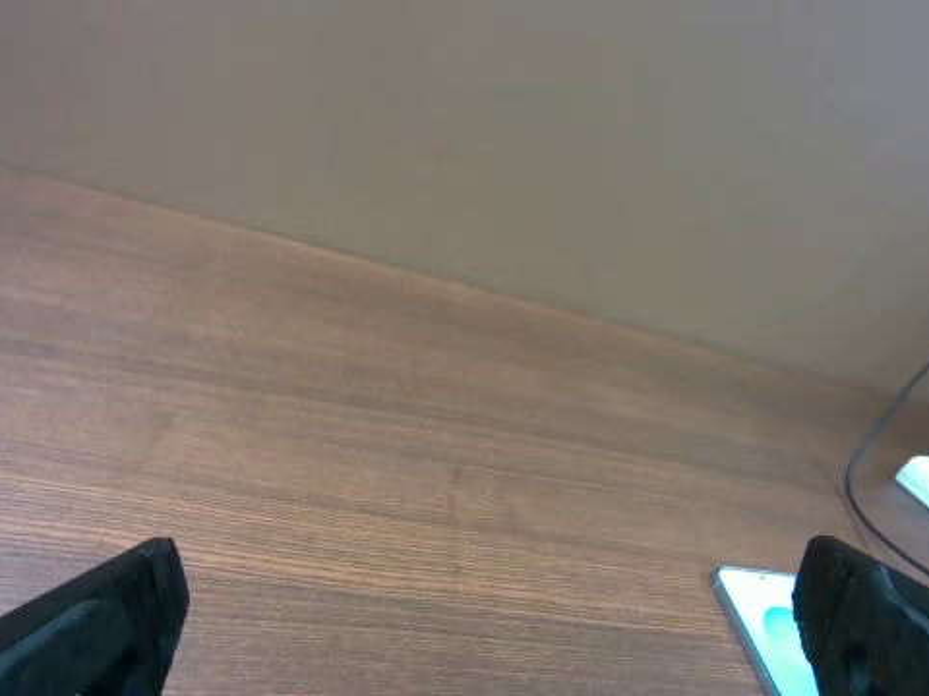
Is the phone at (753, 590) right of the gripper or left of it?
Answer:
right
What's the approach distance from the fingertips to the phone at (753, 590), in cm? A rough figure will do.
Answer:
20 centimetres
